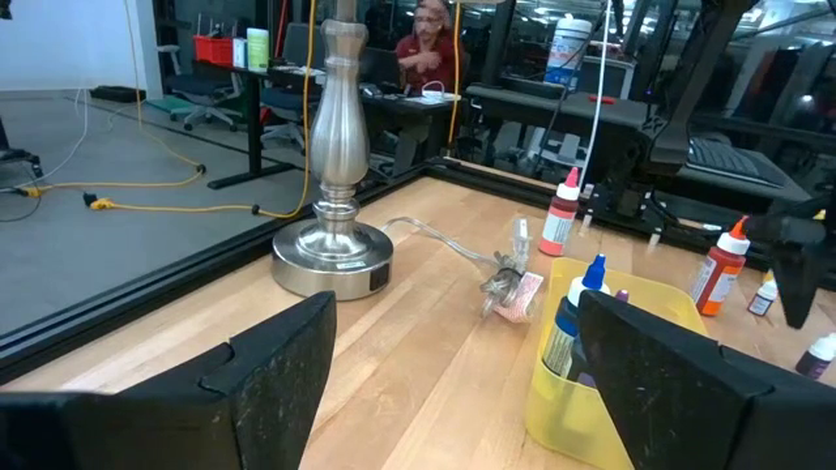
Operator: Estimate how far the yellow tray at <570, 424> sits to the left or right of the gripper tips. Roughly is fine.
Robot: 0.09 m to the right.
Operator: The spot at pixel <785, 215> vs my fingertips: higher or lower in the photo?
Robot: Higher.
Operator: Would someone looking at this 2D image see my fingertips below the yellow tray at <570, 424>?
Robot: No.
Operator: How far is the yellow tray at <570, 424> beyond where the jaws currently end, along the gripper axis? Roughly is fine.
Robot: Around 0.12 m.
